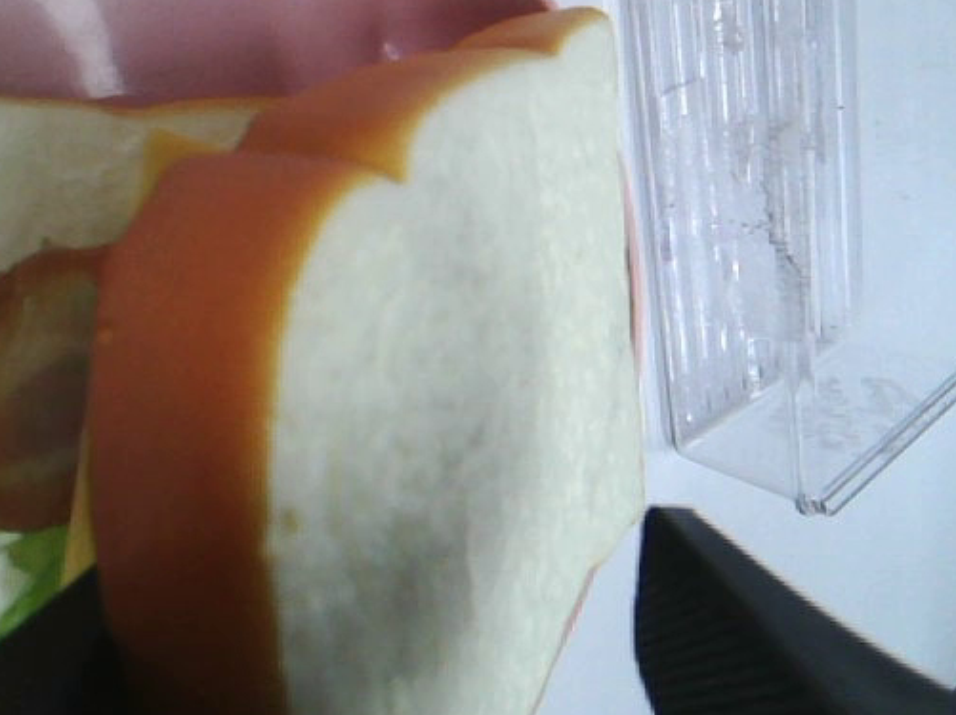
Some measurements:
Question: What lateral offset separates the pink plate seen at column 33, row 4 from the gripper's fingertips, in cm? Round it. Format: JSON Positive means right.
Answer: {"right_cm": -6}

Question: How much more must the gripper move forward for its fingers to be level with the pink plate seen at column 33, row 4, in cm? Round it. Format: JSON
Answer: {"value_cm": 6}

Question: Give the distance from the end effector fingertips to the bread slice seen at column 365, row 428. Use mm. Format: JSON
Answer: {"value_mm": 43}

